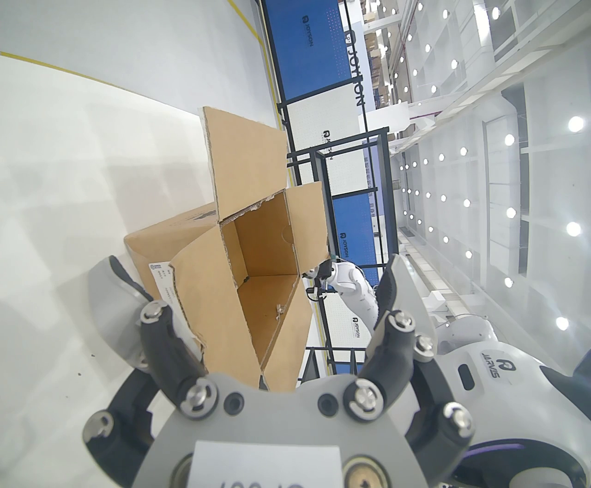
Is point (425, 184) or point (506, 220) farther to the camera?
point (425, 184)

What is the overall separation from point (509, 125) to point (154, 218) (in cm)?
531.8

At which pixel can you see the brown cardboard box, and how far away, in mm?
(245,152), 289 mm

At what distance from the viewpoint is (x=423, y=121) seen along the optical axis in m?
4.494

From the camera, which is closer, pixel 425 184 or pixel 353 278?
pixel 353 278

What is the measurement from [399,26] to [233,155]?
6471mm

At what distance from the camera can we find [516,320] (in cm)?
379.6

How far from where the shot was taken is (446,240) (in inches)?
213.12

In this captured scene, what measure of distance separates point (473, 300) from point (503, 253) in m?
1.251

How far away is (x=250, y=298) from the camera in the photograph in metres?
0.517

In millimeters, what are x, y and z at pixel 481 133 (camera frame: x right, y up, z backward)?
(3723, 2138, -3875)

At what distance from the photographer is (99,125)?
0.287 m

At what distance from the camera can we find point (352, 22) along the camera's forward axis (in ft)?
8.658

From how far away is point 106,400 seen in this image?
0.262 m

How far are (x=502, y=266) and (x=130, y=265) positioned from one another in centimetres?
576.8

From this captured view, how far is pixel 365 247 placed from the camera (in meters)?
3.289

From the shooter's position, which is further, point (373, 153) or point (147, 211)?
point (373, 153)

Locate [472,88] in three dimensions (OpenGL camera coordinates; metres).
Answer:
(3.113, 2.604, -3.329)
